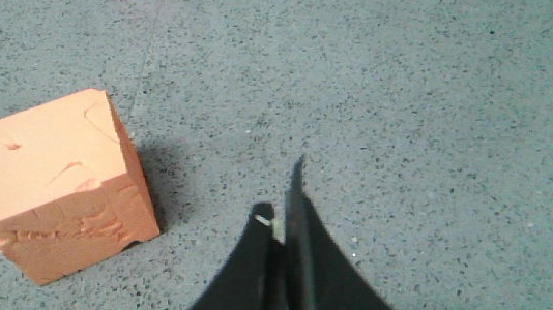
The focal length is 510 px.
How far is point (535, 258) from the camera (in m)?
0.242
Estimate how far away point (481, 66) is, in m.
0.327
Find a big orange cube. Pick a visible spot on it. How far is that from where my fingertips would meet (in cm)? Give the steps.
Where the fingertips would meet: pixel (287, 240), depth ≈ 11.7 cm
Big orange cube: pixel (62, 199), depth ≈ 21.7 cm
Forward = object depth - fingertip depth = 21.7 - 11.7 = 10.0 cm
Right of the fingertips ≈ -9.2 cm
Down from the fingertips ≈ 1.0 cm
Distance = √(forward² + right² + down²) = √(10.0² + (-9.2)² + 1.0²) = 13.6 cm
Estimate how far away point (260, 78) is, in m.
0.336
